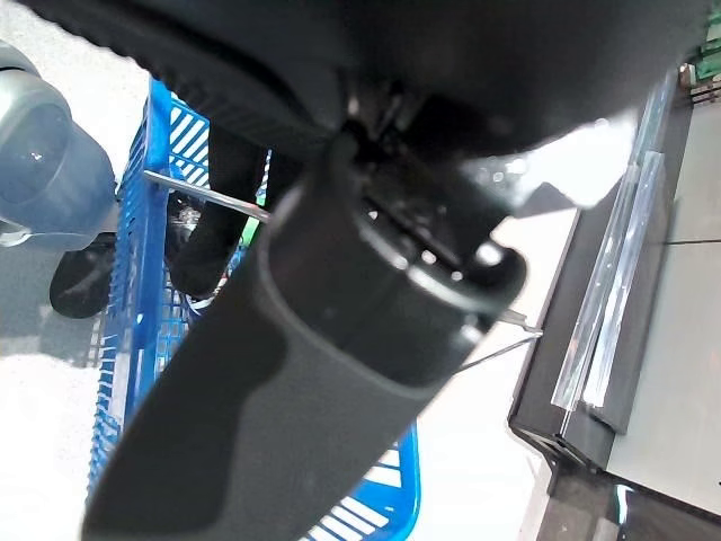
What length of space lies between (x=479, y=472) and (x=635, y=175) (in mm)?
971

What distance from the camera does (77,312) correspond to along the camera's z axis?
15.96 inches

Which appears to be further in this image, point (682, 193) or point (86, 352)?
point (682, 193)

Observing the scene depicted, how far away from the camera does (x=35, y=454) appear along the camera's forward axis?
0.392 m

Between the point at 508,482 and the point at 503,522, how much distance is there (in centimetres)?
10.7

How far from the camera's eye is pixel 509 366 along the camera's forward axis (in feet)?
3.071

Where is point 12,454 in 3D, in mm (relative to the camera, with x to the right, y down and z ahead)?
(-401, 192, 380)

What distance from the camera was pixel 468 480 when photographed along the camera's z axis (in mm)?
843

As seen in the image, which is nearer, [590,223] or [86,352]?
[86,352]

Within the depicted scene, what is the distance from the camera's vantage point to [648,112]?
42.60 inches

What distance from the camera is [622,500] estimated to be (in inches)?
39.17

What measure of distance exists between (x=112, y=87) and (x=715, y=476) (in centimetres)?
140.0

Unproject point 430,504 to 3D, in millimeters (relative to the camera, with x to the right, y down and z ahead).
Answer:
(156, 490, 770)

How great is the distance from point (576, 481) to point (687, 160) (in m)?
1.181

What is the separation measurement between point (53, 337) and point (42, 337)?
0.034 feet

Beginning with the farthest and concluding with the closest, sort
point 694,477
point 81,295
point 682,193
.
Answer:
point 682,193
point 694,477
point 81,295

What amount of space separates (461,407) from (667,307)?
760 mm

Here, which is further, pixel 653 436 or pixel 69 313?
pixel 653 436

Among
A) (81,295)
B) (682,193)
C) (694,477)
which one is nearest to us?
(81,295)

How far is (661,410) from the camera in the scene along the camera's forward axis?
91.3 centimetres

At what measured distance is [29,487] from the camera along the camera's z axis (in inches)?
15.28

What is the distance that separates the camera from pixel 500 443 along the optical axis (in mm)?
920

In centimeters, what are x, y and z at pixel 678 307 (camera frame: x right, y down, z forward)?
(95.1, 5.8, 100.8)
